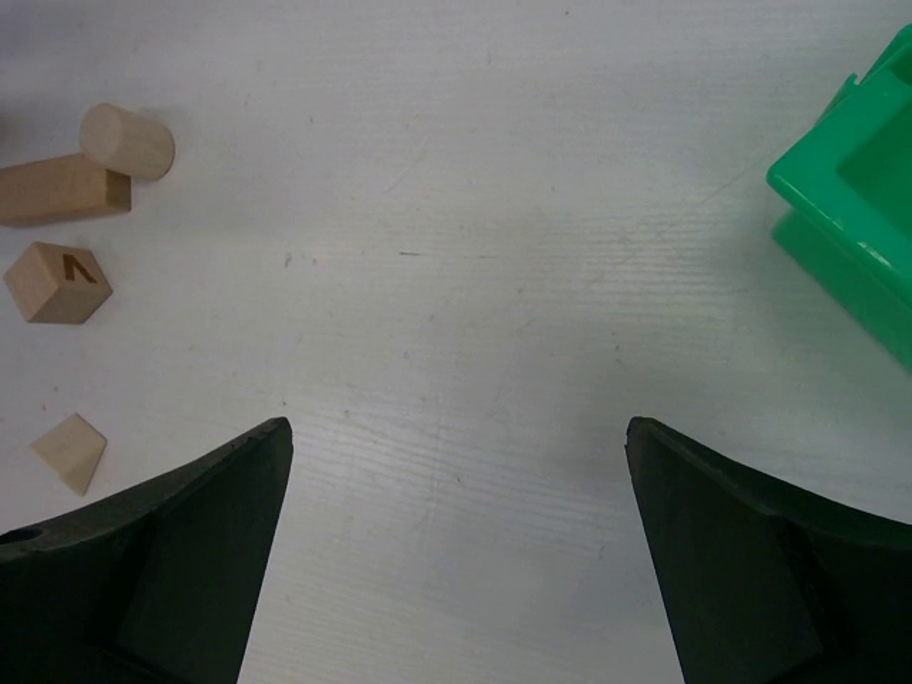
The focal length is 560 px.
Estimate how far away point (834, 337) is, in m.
0.190
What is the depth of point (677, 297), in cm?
20.7
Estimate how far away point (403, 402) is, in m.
0.245
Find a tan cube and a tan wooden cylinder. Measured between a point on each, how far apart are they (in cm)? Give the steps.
Tan cube: pixel (59, 284), depth ~ 27.9 cm
Tan wooden cylinder: pixel (118, 138), depth ~ 26.4 cm
Offset in the image plane ~ 7.8 cm
Depth offset = 27.9 - 26.4 = 1.5 cm
Straight-line distance = sqrt(offset in the image plane**2 + depth offset**2) = sqrt(7.8**2 + 1.5**2) = 7.9 cm
